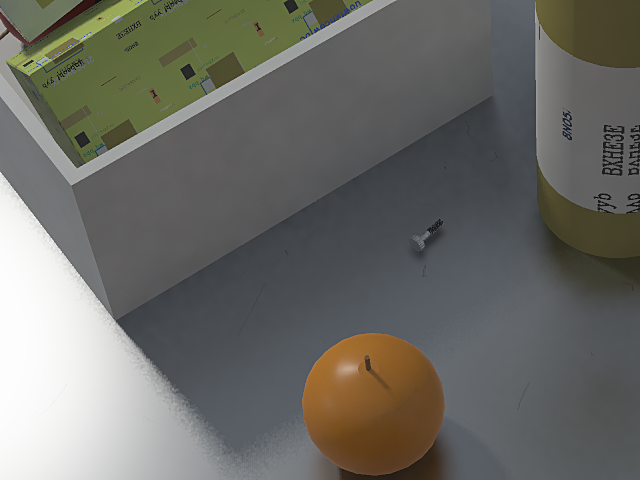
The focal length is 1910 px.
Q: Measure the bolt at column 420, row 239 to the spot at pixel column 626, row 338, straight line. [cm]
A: I'd say 12.5 centimeters.
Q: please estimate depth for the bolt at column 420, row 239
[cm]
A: It's roughly 105.0 centimeters from the lens.
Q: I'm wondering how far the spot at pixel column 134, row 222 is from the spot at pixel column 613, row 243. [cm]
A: Best guess: 25.7 centimeters.
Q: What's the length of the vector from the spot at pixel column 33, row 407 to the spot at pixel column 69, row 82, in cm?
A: Approximately 17.4 centimeters.
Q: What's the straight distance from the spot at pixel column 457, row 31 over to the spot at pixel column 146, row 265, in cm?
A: About 21.5 centimeters.
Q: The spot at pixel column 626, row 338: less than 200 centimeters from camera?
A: yes
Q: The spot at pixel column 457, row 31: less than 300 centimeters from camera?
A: yes
